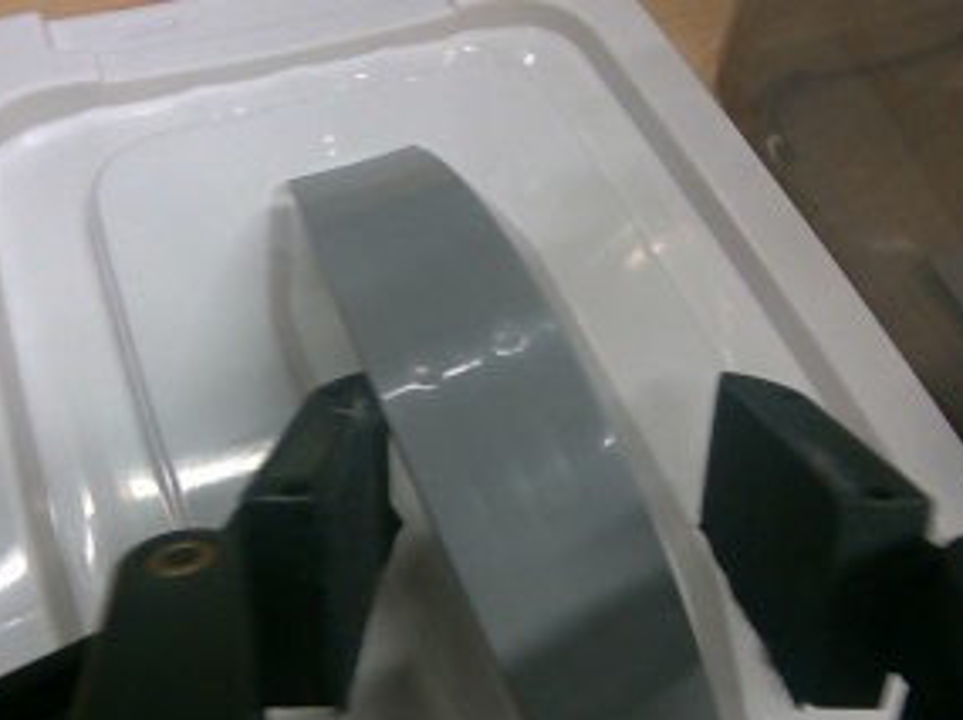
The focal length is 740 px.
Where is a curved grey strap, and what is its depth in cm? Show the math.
Position in the image: (515, 464)
Endpoints: (430, 516), (608, 435)
Span in pixels = sqrt((608 - 430)^2 + (516 - 435)^2) = 196 px
Real span: about 2.6 cm
Depth = focal length * real span / span in pixels = 740 * 2.6 / 196 = 9.8 cm
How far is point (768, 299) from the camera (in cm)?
16.1
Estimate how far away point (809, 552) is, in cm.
7.8
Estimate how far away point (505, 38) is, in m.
0.183
